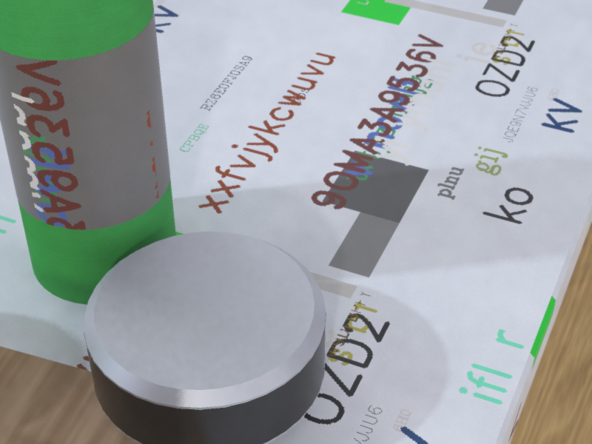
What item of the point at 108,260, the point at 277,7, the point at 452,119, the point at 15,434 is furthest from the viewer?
the point at 277,7

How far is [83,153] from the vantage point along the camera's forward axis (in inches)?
15.89

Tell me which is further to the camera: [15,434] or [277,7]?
[277,7]

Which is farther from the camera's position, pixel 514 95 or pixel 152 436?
pixel 514 95

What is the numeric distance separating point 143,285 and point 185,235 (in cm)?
2.9

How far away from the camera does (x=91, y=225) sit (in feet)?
1.397

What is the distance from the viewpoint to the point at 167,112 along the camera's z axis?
1.803 feet

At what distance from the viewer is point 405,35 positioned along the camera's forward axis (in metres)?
0.600

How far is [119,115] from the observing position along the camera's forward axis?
40.0 centimetres

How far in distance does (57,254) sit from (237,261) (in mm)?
73

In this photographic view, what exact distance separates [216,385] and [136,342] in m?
0.034

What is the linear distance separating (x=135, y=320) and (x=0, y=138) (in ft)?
0.580

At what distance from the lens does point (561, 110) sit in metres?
0.550

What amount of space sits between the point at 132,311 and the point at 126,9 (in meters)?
0.103

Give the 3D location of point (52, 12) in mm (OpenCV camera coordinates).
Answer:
(-77, -67, 365)

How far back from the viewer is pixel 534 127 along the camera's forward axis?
0.540 m

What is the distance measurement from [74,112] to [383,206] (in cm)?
15.8

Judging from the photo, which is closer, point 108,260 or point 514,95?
point 108,260

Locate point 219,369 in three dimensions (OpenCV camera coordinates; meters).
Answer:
(-0.025, 0.049, 0.379)

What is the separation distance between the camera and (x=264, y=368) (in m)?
0.380

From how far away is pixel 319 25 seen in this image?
1.992 ft

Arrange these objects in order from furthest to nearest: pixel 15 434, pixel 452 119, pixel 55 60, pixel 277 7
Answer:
1. pixel 277 7
2. pixel 452 119
3. pixel 15 434
4. pixel 55 60

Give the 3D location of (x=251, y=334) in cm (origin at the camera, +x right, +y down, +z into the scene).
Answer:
(-1.5, 3.8, 39.1)
